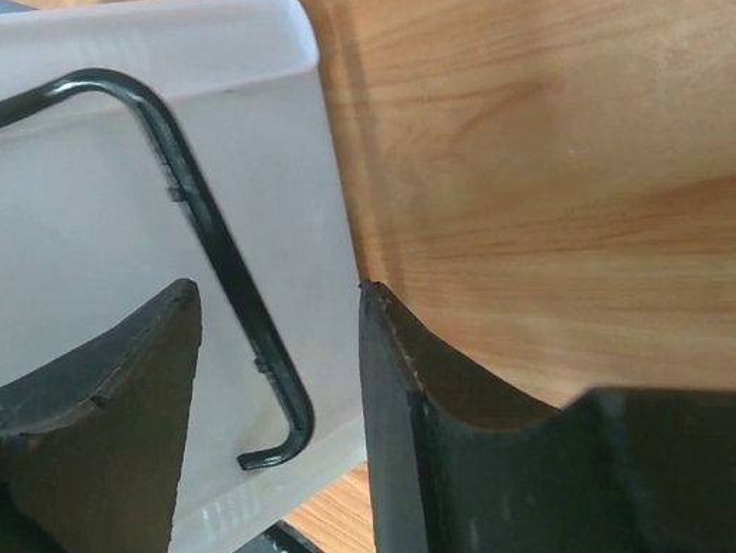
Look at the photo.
Teleop check — nudging the hand 0.05 m forward, would it still be short of the thin black clip at [106, 81]?
A. Yes
B. No
-> B.
How far left or right should I steer the arm to line up with the thin black clip at [106, 81]?
A. 0.035 m left
B. 0.035 m right
-> A.
